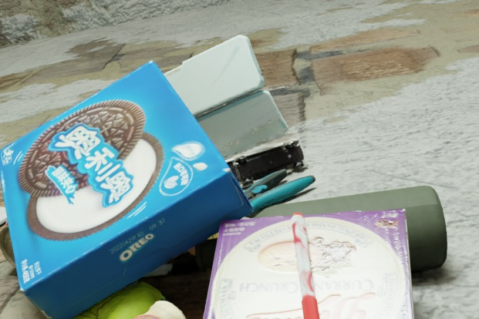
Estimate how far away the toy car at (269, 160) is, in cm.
87.0
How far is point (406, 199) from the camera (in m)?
0.578
